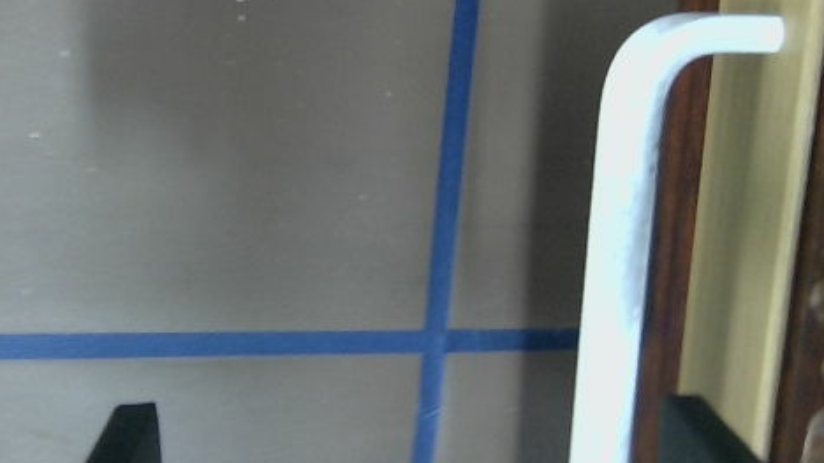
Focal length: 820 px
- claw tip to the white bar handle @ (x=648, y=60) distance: 0.086 metres
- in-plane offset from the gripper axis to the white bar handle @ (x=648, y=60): right by 0.049 metres, up by 0.069 metres
